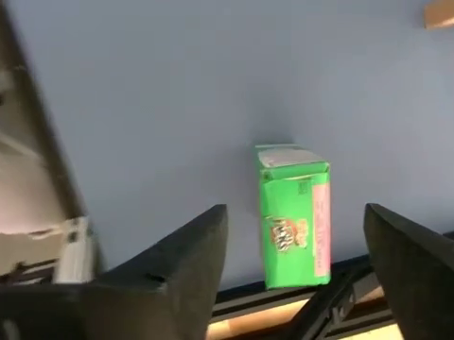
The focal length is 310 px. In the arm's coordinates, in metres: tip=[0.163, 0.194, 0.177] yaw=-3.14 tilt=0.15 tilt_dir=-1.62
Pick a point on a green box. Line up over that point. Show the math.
Green box: pixel (293, 170)
Where the gripper would land: (290, 178)
Gap right in the image ~ 0.002 m
Gap up in the image ~ 0.005 m
Image right, in the arm's axes = (cos(yaw), sin(yaw)) = (cos(-3.14), sin(-3.14)) = (-1.000, -0.002)
Image up, in the arm's axes = (-sin(yaw), cos(yaw)) = (0.002, -1.000)
Move = gap right * image right + gap up * image up = 0.002 * (-1.000, -0.002) + 0.005 * (0.002, -1.000) = (-0.002, -0.005) m
Target = tip + move = (0.163, 0.194) + (-0.002, -0.005) = (0.161, 0.189) m
Distance to move = sqrt((-0.002)**2 + (-0.005)**2) = 0.005 m
Already lined up (within 0.02 m)? 0.005 < 0.02, so yes
